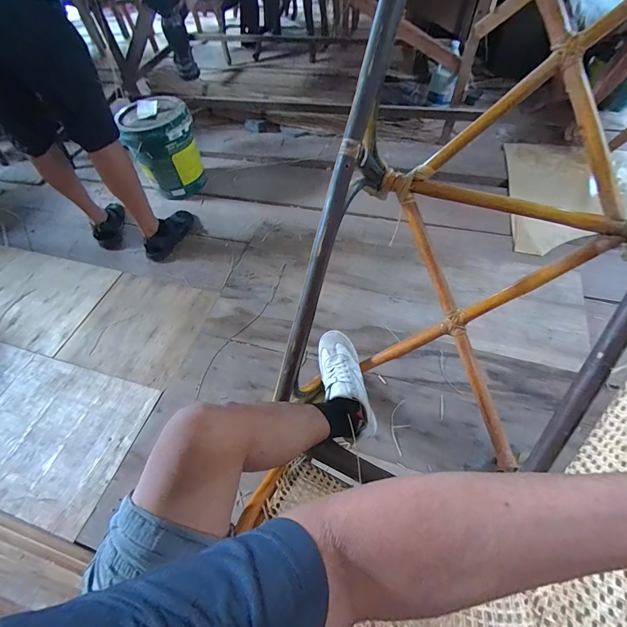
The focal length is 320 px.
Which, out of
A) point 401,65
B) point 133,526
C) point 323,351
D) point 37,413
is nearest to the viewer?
point 133,526

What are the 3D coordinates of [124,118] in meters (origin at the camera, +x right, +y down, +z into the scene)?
(-0.804, -0.827, 1.378)

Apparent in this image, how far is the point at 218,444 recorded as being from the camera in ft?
1.44

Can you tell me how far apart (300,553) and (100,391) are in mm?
1028

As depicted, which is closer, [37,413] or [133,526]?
[133,526]

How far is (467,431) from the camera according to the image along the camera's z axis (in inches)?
35.24

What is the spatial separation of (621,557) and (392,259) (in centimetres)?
110.8

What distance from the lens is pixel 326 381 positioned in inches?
29.37

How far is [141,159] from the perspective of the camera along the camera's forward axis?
142.2 cm

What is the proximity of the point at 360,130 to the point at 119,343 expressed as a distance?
1.00 meters

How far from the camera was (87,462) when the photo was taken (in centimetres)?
87.3

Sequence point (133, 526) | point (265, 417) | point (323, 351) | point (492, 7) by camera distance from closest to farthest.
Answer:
1. point (133, 526)
2. point (265, 417)
3. point (323, 351)
4. point (492, 7)

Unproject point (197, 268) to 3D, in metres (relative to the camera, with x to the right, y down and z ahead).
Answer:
(-0.451, -0.174, 1.266)

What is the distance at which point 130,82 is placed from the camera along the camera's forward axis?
2.02 m

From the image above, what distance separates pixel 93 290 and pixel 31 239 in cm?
55.2

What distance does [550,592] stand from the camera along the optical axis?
38.6 centimetres

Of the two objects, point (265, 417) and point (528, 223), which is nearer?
point (265, 417)

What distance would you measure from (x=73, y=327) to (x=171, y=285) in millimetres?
350

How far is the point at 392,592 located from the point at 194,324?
1021 millimetres

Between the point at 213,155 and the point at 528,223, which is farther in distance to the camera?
the point at 213,155

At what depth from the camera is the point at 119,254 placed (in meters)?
1.34

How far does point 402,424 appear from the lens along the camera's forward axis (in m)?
0.90

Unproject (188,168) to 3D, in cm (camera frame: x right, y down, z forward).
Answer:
(-56.1, -64.8, 145.1)
